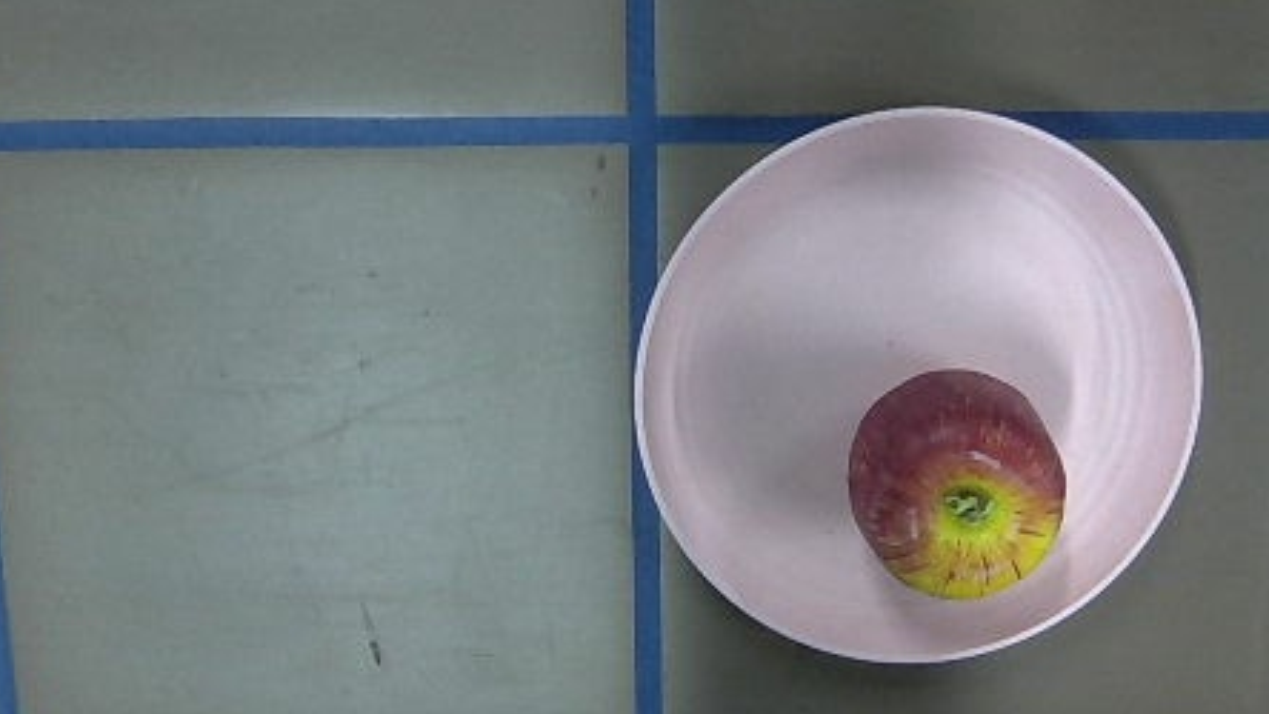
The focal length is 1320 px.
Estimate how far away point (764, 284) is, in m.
0.475
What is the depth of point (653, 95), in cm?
46.6
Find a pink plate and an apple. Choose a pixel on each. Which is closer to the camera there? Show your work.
Pink plate: pixel (893, 247), depth ~ 47.6 cm
Apple: pixel (958, 484), depth ~ 42.3 cm
Comparison: 42.3 < 47.6
Closer to the camera: apple
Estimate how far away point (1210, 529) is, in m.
0.506
